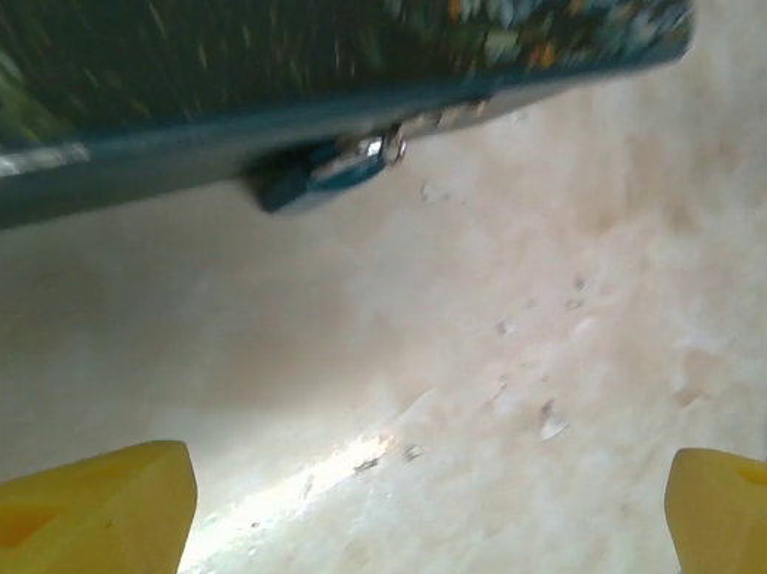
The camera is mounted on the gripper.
Which way along the left-right axis of the frame is the hand from the padlock @ <326, 171>?
(A) right
(B) left
(A)

Choose farther or closer: relative to the camera, which way must the blue-and-yellow night-sky box @ <262, 8> move to reach the padlock @ <326, 171>?
(A) farther
(B) closer
(A)

Picture-wise, does getting the padlock @ <326, 171> to the blue-and-yellow night-sky box @ <262, 8> require moving it down or up?
(A) up
(B) down
(A)

What direction should the gripper shift laterally to get closer to the blue-and-yellow night-sky box @ <262, 8>?
(A) right
(B) left
(B)

